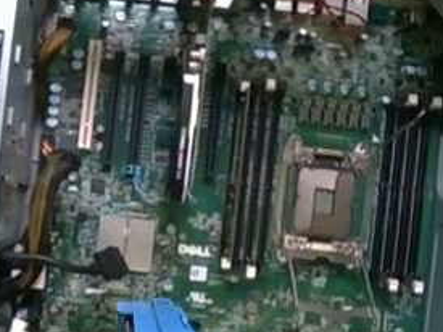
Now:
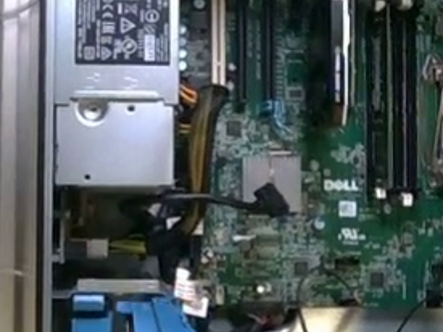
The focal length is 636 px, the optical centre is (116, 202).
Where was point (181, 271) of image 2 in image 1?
[17, 322]
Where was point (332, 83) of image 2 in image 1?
[175, 161]
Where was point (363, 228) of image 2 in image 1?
[211, 293]
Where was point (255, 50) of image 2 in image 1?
[127, 114]
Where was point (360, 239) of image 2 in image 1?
[207, 303]
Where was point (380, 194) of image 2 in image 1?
[225, 264]
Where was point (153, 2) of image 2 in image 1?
out of view
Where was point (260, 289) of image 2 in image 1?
out of view
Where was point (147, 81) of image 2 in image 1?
out of view
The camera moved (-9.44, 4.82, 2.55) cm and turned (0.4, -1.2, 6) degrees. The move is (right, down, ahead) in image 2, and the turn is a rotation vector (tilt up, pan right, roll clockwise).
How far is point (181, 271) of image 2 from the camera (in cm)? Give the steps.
In image 1: (17, 322)
Lens distortion: small
Without the rotation = (17, 322) rotated by (-0.4, 1.2, -6) degrees = (44, 335)
Disparity in x = 44 - 181 = -137 px
Pixels from centre = 44 - 116 = -72 px
Depth = (focal length * move right - pixels from centre * move ahead) / disparity = (636 * (-9.44) - (-72) * 2.55) / (-137) = (-6003.84 - (-183.6)) / (-137) = -5820.24 / (-137) = 42.5 cm
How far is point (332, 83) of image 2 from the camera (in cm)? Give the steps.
In image 1: (175, 161)
Lens distortion: small
Without the rotation = (175, 161) rotated by (-0.4, 1.2, -6) degrees = (184, 159)
Disparity in x = 184 - 332 = -148 px
Pixels from centre = 184 - 116 = 68 px
Depth = (focal length * move right - pixels from centre * move ahead) / disparity = (636 * (-9.44) - 68 * 2.55) / (-148) = (-6003.84 - 173.4) / (-148) = -6177.24 / (-148) = 41.7 cm
